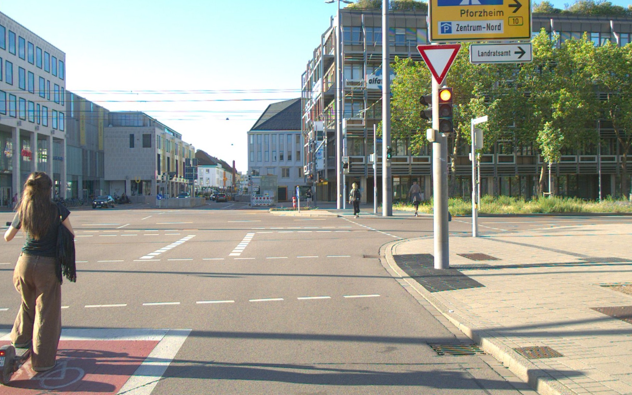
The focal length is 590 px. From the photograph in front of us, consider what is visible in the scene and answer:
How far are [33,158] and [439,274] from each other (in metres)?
75.1

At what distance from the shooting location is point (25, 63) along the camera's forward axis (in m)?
72.5

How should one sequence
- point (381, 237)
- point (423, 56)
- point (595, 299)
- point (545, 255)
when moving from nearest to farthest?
point (595, 299) < point (423, 56) < point (545, 255) < point (381, 237)

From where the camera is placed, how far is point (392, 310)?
7570mm

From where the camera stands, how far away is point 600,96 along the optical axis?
69264mm

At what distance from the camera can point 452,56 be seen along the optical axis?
11177mm

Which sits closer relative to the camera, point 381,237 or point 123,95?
point 381,237

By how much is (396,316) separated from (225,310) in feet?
6.97

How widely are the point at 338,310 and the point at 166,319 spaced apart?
83.6 inches

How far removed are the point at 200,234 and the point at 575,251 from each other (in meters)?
11.5

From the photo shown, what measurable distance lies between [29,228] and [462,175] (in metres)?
69.8

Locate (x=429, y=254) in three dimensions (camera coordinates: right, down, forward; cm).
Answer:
(256, 124, 1349)

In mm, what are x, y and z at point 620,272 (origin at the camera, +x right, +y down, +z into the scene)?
(4991, 1175, 9756)

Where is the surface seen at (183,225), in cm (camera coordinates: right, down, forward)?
(-545, 108, 2438)

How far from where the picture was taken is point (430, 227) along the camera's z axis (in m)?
22.7

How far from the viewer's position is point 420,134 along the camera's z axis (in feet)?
218

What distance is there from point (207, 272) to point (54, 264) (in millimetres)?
5942

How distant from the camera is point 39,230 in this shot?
4932 mm

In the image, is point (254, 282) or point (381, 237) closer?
point (254, 282)

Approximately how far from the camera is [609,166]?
69.4 meters

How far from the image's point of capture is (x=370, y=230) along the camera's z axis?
69.8 ft

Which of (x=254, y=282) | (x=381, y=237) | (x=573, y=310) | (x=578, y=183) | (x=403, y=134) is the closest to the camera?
(x=573, y=310)

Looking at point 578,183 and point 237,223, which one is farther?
point 578,183
